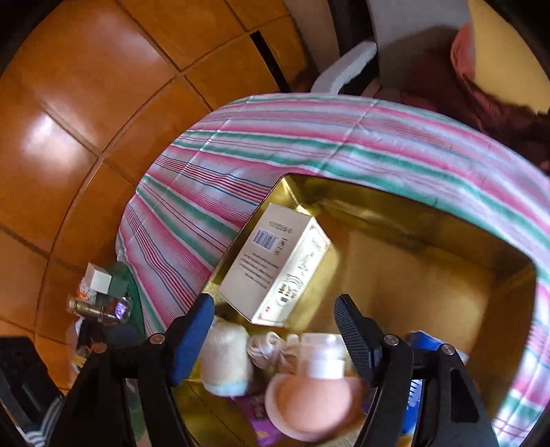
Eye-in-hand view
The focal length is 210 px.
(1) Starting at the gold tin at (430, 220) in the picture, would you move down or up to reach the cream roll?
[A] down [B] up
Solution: A
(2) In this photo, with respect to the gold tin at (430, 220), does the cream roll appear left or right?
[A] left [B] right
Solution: A
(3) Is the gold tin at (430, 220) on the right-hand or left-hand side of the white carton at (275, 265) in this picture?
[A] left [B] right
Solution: B
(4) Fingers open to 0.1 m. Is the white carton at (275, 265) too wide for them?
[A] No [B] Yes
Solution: A
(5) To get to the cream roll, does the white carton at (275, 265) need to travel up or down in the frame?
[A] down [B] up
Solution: A
